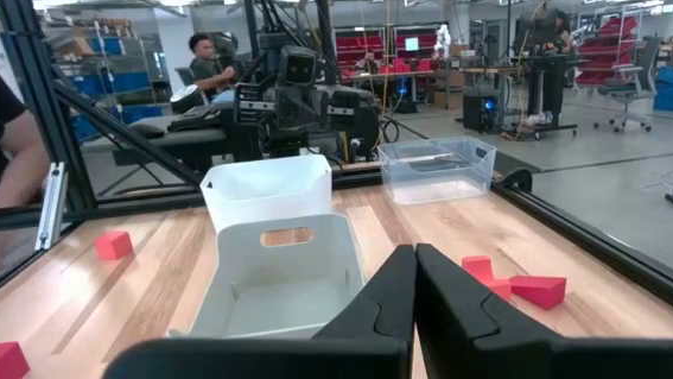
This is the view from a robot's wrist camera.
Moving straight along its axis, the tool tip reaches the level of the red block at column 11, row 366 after 6in.
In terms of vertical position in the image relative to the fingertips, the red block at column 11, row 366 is further down.
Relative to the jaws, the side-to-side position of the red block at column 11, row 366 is 13in left.
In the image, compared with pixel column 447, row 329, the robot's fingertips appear higher.
